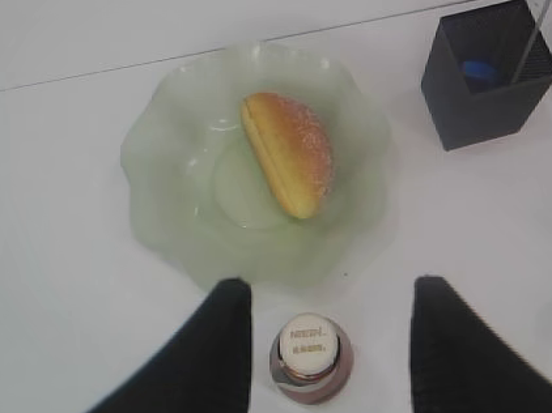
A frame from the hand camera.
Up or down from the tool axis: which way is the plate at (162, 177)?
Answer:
For pointing at the plate at (162, 177), the required vertical shift in the tool frame is down.
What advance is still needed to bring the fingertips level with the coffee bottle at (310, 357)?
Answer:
Estimated 0.186 metres.
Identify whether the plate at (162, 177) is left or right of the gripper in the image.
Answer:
Easy: left.
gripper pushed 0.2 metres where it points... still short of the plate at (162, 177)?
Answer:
Yes.
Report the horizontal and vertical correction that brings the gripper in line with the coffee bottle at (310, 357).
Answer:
0.009 metres to the left and 0.155 metres down to line up with the coffee bottle at (310, 357).
